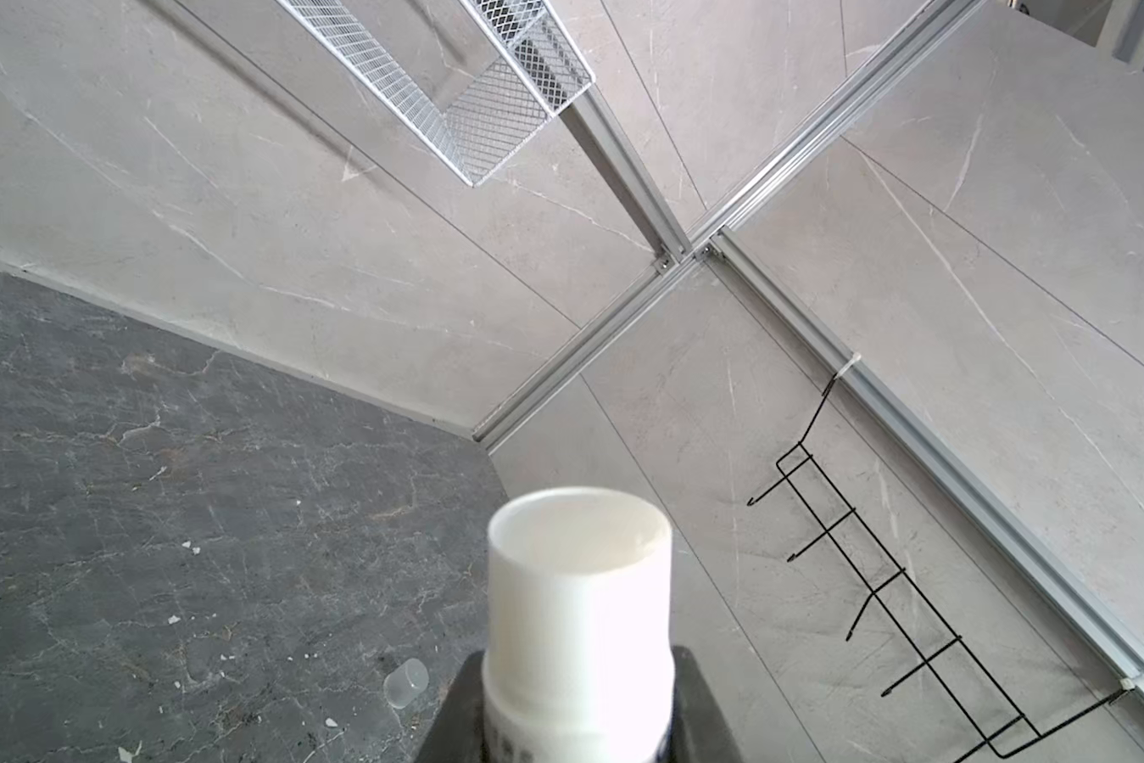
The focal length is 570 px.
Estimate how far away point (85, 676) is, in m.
0.301
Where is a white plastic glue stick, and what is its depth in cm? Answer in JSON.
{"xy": [578, 650], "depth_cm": 6.3}
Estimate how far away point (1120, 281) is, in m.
0.622
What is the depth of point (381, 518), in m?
0.579
